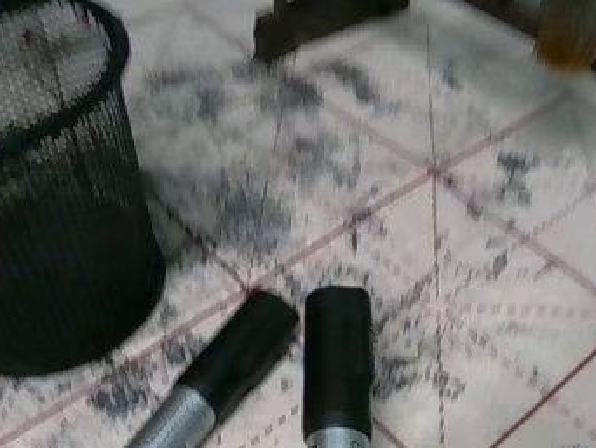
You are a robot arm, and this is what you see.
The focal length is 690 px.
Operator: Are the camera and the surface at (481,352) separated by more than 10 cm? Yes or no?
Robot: Yes.
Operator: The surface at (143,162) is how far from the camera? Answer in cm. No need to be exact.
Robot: 31 cm.
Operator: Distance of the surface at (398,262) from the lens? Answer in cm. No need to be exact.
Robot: 26 cm.
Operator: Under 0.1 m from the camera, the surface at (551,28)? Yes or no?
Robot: No.
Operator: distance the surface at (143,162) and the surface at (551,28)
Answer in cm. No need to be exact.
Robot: 17 cm.
